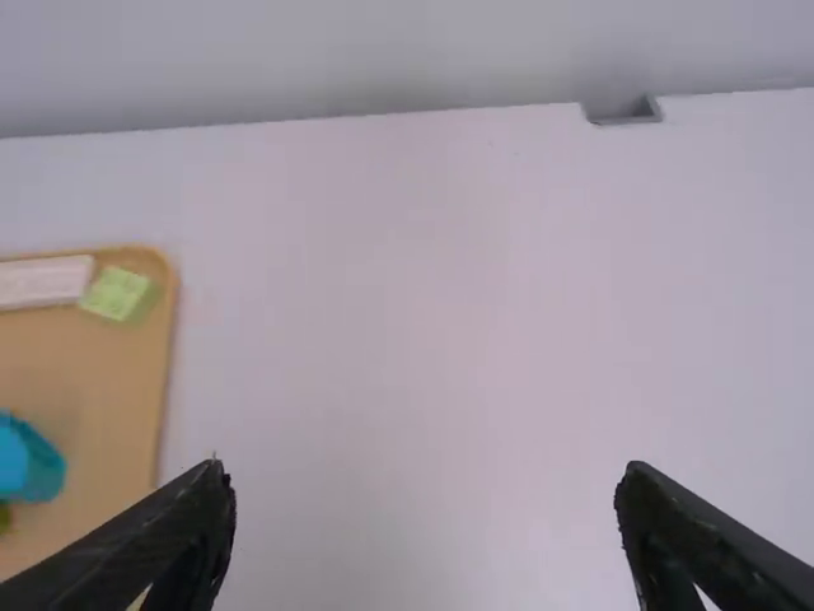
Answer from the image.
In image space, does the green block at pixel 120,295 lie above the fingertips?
Yes.
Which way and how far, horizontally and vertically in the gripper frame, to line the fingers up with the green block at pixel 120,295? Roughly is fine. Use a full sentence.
The alignment correction needed for the green block at pixel 120,295 in the gripper frame is 18 centimetres left and 5 centimetres down.
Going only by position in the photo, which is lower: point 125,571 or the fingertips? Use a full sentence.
Point 125,571 is lower in the photo.
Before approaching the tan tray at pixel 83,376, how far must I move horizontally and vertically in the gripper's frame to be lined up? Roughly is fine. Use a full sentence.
The sideways and vertical offset from the gripper's axis to the tan tray at pixel 83,376 is 20 centimetres left and 9 centimetres down.
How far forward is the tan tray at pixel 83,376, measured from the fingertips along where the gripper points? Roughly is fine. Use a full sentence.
To be level with the tan tray, the gripper must still advance 18 centimetres.
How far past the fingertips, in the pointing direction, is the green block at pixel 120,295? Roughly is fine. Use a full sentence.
Along where the gripper points, the separation between its tips and the green block at pixel 120,295 is 21 centimetres.
